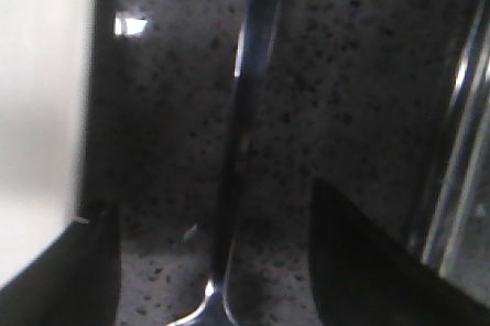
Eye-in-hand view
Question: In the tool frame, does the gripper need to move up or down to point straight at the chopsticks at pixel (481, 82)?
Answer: up

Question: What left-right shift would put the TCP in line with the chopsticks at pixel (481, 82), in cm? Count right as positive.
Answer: 6

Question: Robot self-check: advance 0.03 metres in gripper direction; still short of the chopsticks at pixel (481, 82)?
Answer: no

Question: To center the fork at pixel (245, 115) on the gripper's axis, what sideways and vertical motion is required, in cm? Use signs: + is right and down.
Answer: [1, -2]

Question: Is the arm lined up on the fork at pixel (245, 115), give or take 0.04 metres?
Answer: yes

